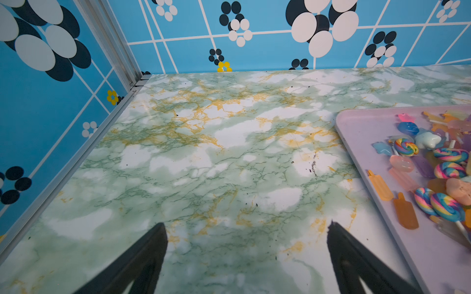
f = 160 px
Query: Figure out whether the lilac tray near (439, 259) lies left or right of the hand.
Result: Right.
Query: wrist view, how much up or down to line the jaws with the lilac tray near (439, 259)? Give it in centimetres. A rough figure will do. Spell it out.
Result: Seven centimetres down.
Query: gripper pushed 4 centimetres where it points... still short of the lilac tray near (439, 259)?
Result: No.
